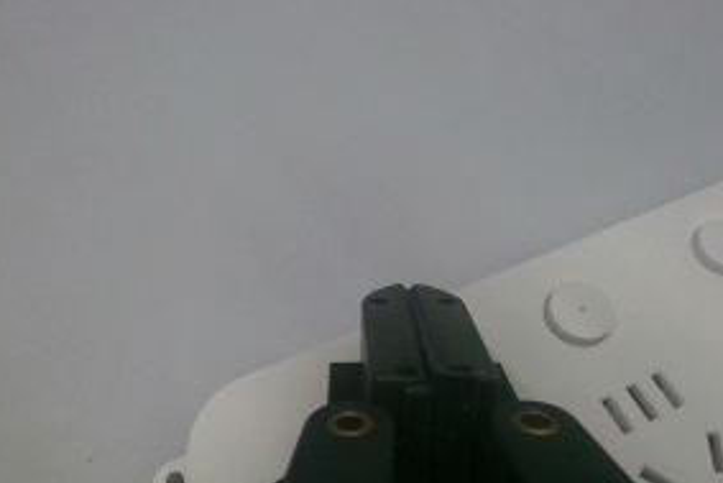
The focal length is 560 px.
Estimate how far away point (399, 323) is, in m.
0.087
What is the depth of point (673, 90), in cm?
19.5
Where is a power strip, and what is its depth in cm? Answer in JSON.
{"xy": [696, 328], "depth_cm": 11.4}
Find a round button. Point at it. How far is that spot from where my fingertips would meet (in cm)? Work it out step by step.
Where the fingertips would meet: pixel (390, 341), depth ≈ 11.2 cm
Round button: pixel (578, 310), depth ≈ 11.5 cm
Forward = object depth − fingertip depth = 11.5 − 11.2 = 0.3 cm
Right of the fingertips ≈ 4.0 cm
Down from the fingertips ≈ -0.6 cm
Distance = √(forward² + right² + down²) = √(0.3² + 4.0² + (-0.6)²) = 4.1 cm
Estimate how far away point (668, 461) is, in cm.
10.1
